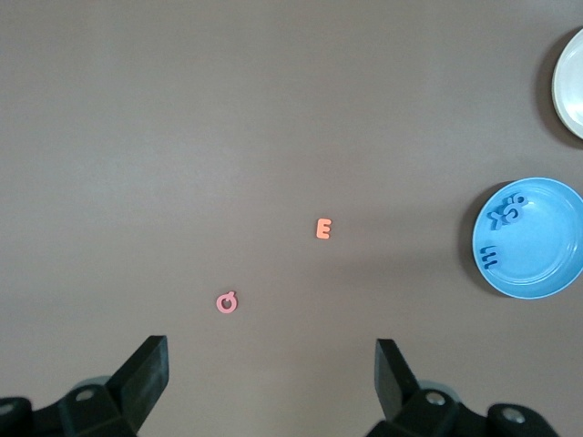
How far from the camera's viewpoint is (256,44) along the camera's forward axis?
550 mm

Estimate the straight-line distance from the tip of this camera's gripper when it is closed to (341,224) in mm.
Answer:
429

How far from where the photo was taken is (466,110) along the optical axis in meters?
0.567

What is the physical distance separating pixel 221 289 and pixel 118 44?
1.384 feet

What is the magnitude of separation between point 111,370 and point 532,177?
76.0 centimetres

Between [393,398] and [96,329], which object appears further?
[96,329]

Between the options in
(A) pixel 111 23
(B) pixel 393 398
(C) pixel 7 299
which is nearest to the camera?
(B) pixel 393 398

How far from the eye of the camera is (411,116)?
1.856 feet

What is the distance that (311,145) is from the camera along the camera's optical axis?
0.567 metres

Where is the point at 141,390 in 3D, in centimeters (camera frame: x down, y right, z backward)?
(6.0, -5.5, -12.6)

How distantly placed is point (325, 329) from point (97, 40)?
590 mm

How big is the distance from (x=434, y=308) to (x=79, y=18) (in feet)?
2.409

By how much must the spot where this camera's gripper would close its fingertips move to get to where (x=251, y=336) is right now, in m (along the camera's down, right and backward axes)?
(0.130, -0.061, -0.431)

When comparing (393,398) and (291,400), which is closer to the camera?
(393,398)

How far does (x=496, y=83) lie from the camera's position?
1.848ft

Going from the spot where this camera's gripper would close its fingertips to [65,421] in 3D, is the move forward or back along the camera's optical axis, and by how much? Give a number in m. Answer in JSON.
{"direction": "back", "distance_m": 0.068}

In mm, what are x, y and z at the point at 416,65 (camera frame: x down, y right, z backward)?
(-251, 195, -558)

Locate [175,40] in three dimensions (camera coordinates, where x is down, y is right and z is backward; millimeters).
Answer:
(-284, -186, -547)

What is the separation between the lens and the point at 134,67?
1.804 feet

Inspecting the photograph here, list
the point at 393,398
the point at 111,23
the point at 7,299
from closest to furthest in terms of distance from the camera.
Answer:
the point at 393,398 < the point at 111,23 < the point at 7,299

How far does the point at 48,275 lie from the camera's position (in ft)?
1.899

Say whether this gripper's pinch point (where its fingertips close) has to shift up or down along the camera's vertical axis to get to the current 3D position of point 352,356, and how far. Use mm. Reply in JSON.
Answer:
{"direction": "down", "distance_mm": 167}

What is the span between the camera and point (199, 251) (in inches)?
22.84

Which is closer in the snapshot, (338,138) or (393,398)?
(393,398)

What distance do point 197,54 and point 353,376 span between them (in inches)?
23.22

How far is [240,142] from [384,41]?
0.916 ft

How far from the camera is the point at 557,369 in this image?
611 millimetres
